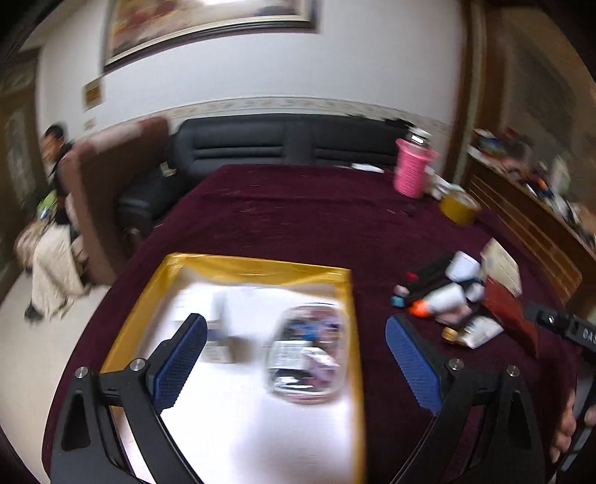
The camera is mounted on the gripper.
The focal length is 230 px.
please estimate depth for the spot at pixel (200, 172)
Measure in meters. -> 1.375 m
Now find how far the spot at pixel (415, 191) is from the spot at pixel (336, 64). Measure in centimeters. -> 139.1 cm
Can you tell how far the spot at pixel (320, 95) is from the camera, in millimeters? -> 1412 mm
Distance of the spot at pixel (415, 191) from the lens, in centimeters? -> 54.7 cm
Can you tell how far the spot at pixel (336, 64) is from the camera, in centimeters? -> 124.9 cm
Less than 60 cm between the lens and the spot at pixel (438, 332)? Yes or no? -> yes
